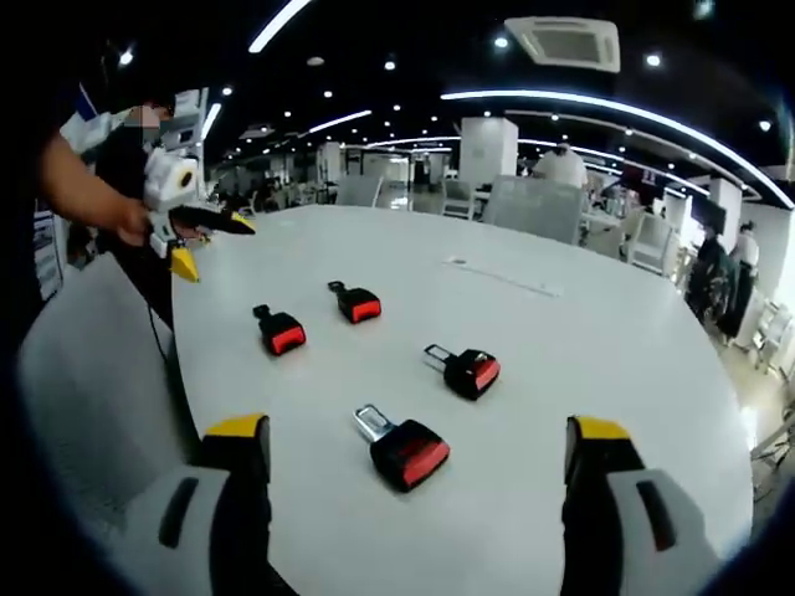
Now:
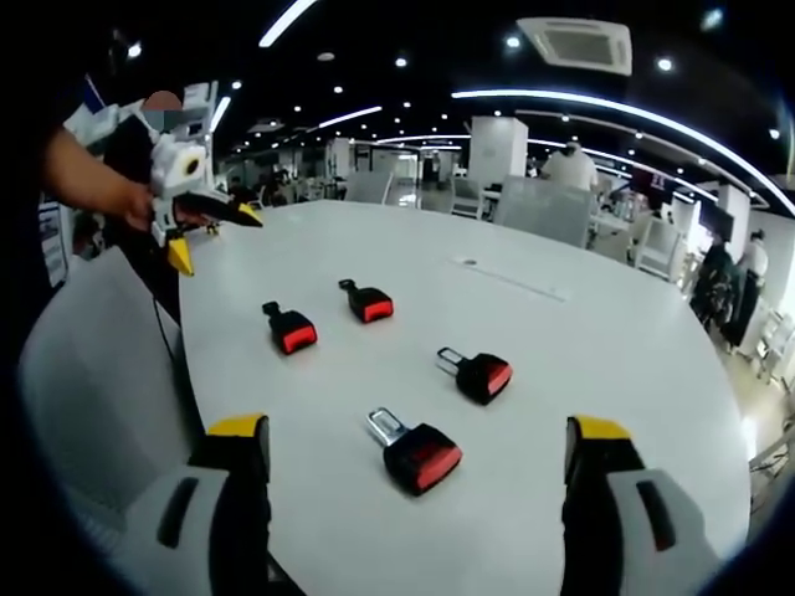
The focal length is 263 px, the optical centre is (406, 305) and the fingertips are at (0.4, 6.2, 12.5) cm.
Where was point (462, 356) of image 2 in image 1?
[450, 353]
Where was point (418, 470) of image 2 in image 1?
[404, 465]
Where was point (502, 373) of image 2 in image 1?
[490, 368]
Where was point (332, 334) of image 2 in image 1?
[320, 335]
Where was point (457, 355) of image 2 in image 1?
[445, 352]
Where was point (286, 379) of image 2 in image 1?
[275, 380]
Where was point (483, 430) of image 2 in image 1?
[473, 425]
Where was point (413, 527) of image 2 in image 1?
[402, 524]
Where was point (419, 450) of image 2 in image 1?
[406, 445]
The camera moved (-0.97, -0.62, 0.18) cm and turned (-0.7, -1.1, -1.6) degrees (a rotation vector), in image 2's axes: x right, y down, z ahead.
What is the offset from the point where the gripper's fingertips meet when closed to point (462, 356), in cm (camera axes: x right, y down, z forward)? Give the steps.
Match in image 1: (450, 353)
Lens distortion: small
Corrected for the turn = (450, 353) rotated by (0.7, 1.1, 1.6) degrees = (454, 351)
Disparity in x = 454 - 462 = -8 px, too small to triangulate
Depth by eye ≈ 29.5 cm
Right of the camera ≈ 6.5 cm
Down from the camera ≈ 6.0 cm
From the fingertips = (right, down, depth) - fingertips = (6.5, 6.0, 29.5) - (0.4, 6.2, 12.5) = (6.1, -0.2, 17.0) cm
Would the fingertips close on that exact spot? no
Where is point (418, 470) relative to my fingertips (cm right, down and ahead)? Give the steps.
Match in image 1: (404, 465)
Lens distortion: too large to triangulate
Depth by eye ≈ 15.8 cm
Right of the camera ≈ 0.8 cm
Down from the camera ≈ 11.6 cm
From the fingertips = (right, down, depth) - fingertips = (0.8, 11.6, 15.8) - (0.4, 6.2, 12.5) = (0.4, 5.4, 3.3) cm
Would the fingertips close on that exact spot? no
